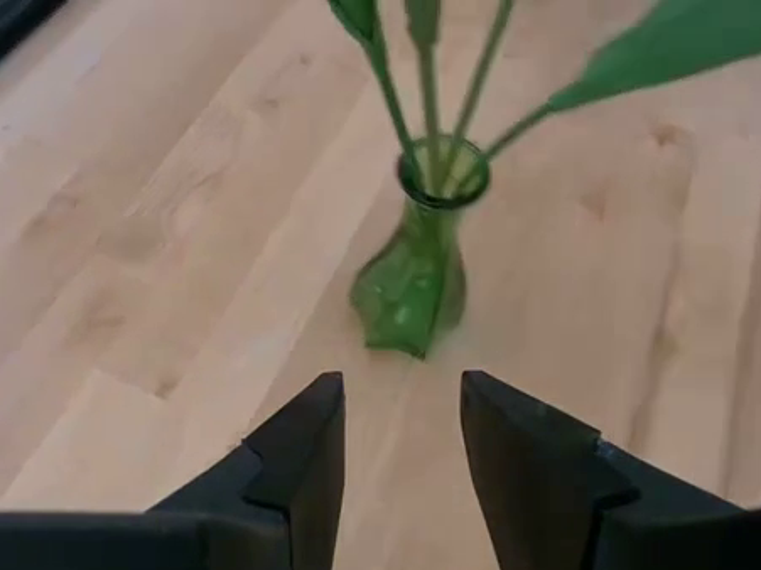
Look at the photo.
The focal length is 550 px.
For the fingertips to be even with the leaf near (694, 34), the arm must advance 0.065 m.
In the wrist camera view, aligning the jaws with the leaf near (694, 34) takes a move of 0.082 m right and 0.075 m up.
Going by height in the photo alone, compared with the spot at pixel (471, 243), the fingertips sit lower.
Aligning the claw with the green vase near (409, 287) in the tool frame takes 0.019 m right and 0.027 m down.
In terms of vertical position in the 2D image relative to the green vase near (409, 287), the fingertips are further down.
